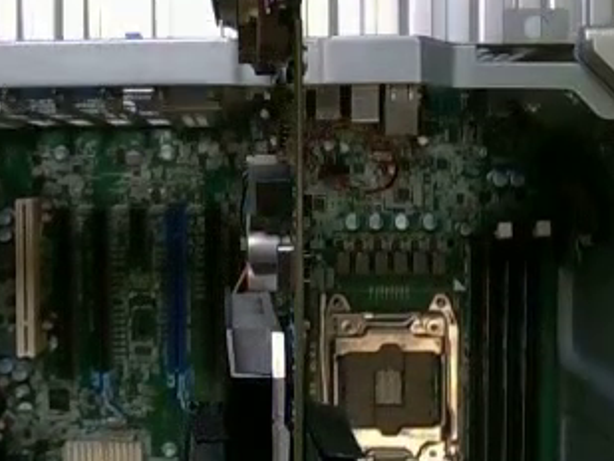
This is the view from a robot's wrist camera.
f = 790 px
Tell me the distance between the camera and the point at (189, 108). [millimetres] Answer in JSON.
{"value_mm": 317}
Estimate the distance that separates the point at (146, 332) and the point at (316, 175). [millimetres] Answer in JSON.
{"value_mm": 127}
What's the camera depth reading for the point at (44, 299)? [millimetres] Answer in JSON.
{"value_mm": 417}
What distance is the point at (312, 52) from the camera at? [millimetres] Answer in JSON.
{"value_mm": 276}
What's the z-distance of the point at (146, 332) from the camera? [millimetres] Answer in JSON.
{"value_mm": 425}
